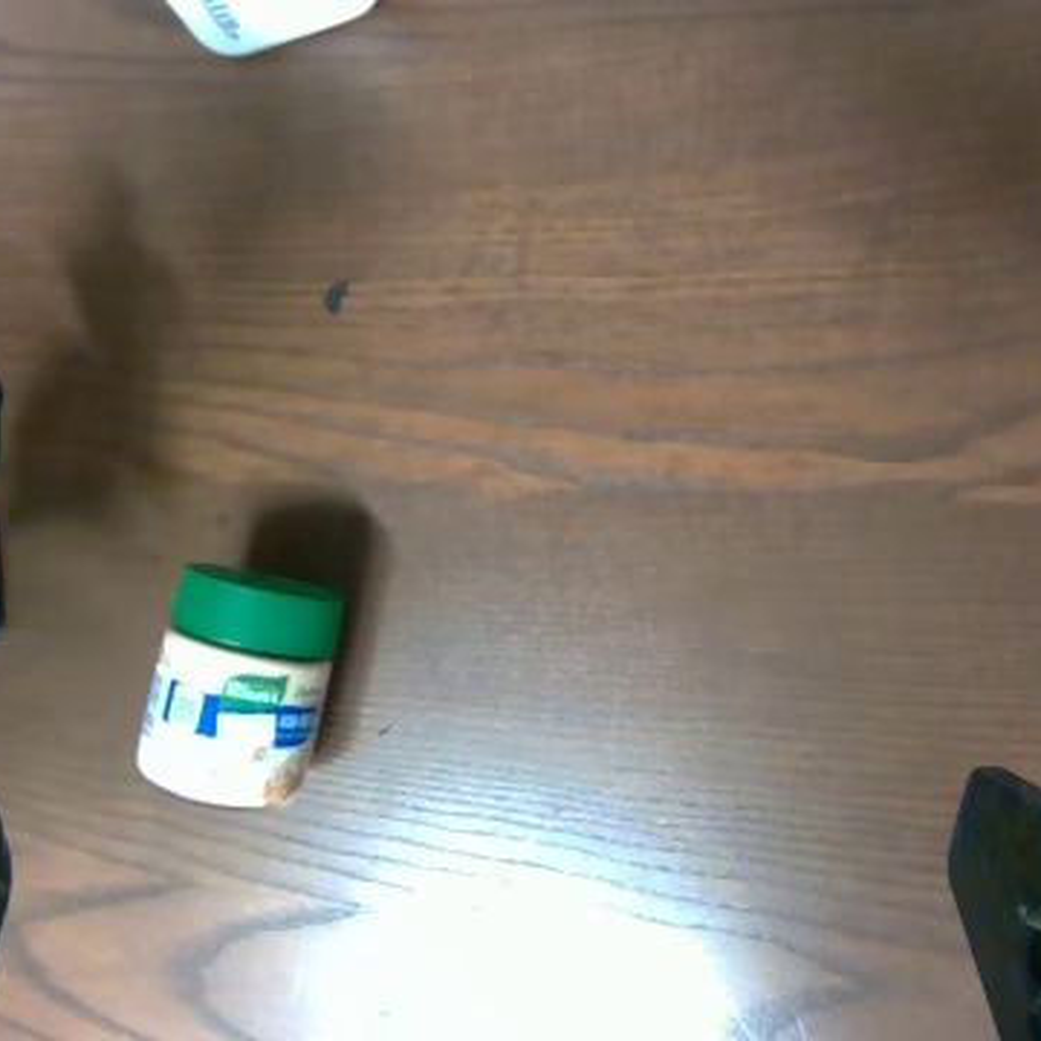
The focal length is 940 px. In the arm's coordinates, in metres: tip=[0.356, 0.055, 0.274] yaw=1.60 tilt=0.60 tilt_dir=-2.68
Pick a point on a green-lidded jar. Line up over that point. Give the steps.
Green-lidded jar: at (255, 623)
Where the gripper would land: (666, 683)
Gap right in the picture ~ -0.144 m
Gap up in the picture ~ 0.022 m
Picture right, in the arm's axes = (cos(yaw), sin(yaw)) = (cos(1.60), sin(1.60)) = (-0.029, 1.000)
Picture up, in the arm's axes = (-sin(yaw), cos(yaw)) = (-1.000, -0.029)
Move = gap right * picture right + gap up * picture up = -0.144 * (-0.029, 1.000) + 0.022 * (-1.000, -0.029) = (-0.018, -0.145) m
New position = tip + move = (0.356, 0.055) + (-0.018, -0.145) = (0.338, -0.090) m
Length of the move = sqrt((-0.018)**2 + (-0.145)**2) = 0.146 m
Lined up to begin with (within 0.02 m)? 0.146 >= 0.02, so no
